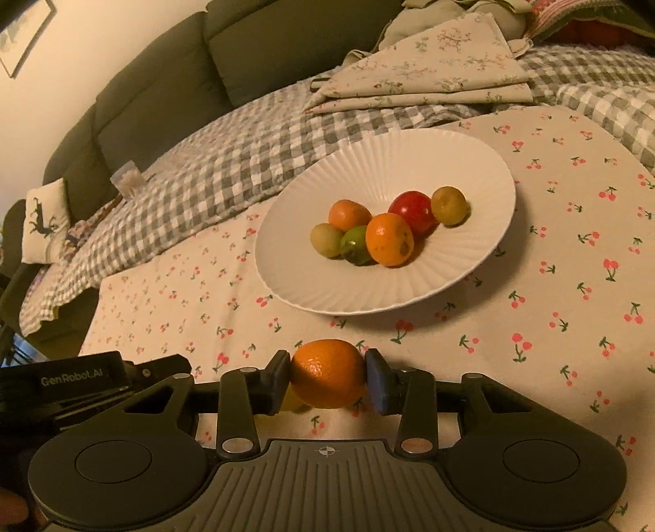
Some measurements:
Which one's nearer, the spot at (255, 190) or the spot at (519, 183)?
Should be the spot at (519, 183).
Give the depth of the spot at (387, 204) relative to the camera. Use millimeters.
Approximately 270 millimeters.
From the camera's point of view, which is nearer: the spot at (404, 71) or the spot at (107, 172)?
The spot at (404, 71) is closer.
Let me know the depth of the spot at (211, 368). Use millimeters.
About 246 millimeters.
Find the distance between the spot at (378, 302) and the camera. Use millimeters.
I'd say 175 millimeters.
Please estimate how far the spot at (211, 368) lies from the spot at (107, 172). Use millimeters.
approx 1155 millimeters
